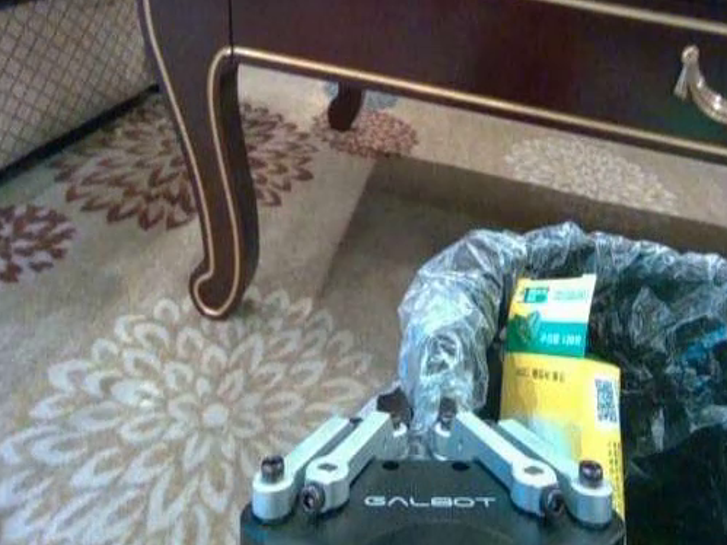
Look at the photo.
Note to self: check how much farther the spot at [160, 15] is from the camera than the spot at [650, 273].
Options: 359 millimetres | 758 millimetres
359 millimetres

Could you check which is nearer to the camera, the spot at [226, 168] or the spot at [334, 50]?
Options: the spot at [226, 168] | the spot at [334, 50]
the spot at [334, 50]

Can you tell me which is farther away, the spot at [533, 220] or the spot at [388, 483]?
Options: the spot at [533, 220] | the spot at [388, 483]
the spot at [533, 220]

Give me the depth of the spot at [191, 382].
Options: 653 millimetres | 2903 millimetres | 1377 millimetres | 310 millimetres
653 millimetres

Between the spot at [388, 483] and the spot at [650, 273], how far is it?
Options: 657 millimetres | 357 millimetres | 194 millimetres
194 millimetres

